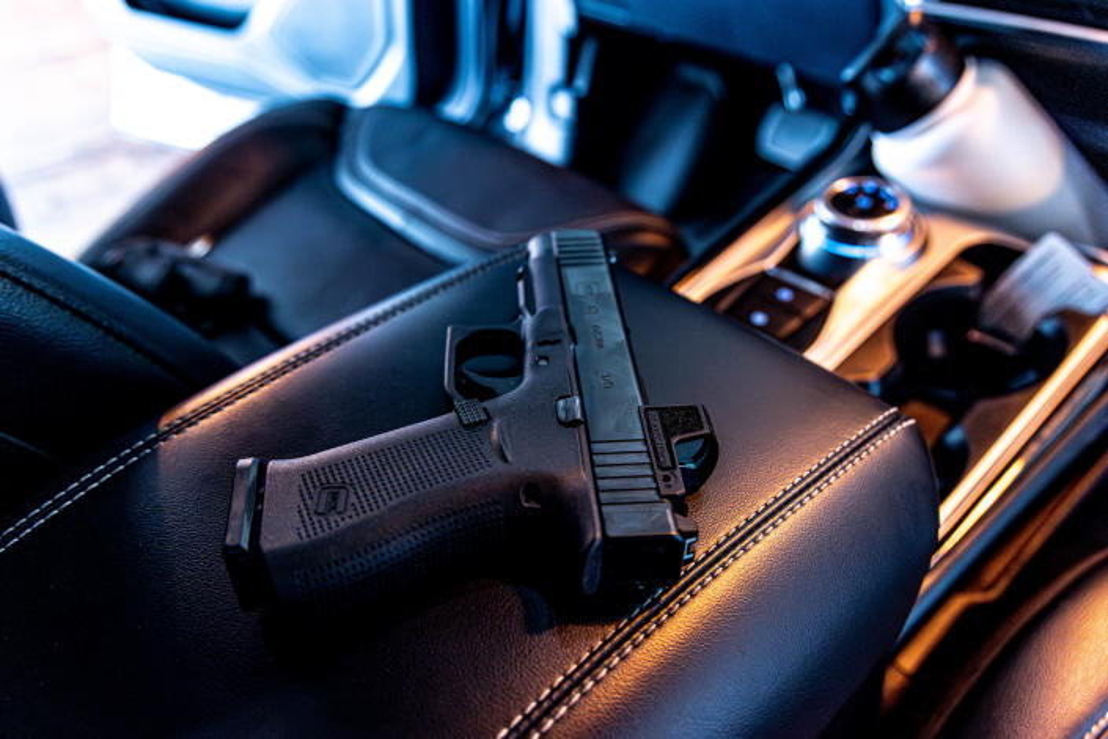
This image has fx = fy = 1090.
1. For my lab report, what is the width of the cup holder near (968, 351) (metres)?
0.083 m
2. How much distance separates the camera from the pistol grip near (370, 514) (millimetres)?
335 mm
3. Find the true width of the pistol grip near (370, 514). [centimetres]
4.6 cm
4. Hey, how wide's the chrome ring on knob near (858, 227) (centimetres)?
5.9 cm
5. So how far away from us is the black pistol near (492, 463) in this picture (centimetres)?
35.1 cm
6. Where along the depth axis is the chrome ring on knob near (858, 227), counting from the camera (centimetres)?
54.0 cm
